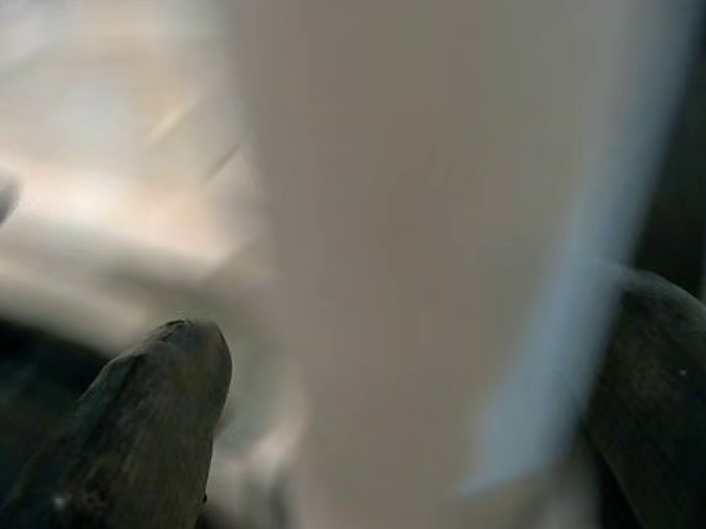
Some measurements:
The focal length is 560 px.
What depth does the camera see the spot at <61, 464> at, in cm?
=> 6.0 centimetres
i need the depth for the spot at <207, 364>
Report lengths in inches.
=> 3.4 inches
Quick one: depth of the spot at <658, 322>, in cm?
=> 7.8 centimetres
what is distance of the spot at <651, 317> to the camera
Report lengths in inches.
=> 3.1 inches
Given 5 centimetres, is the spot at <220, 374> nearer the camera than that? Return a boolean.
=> False
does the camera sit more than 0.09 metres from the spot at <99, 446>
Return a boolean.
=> False
